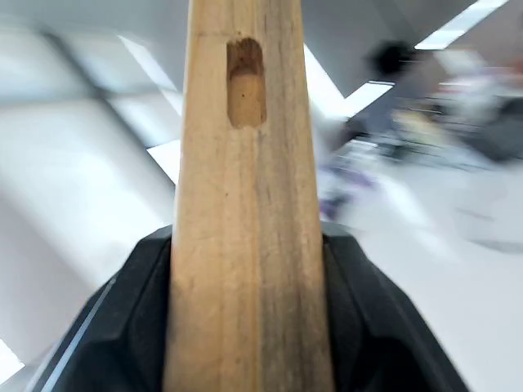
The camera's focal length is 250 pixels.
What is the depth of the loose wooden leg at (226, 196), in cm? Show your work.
Physical size: about 4.2 cm
Opposite edges: (176, 196), (316, 196)
Size in the image = 316 - 176 = 140 px
Distance = focal length * physical size / size in the image = 250 * 4.2 / 140 = 7.5 cm
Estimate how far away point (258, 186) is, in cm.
7.4
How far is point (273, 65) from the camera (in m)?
0.085
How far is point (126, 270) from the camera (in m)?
0.065
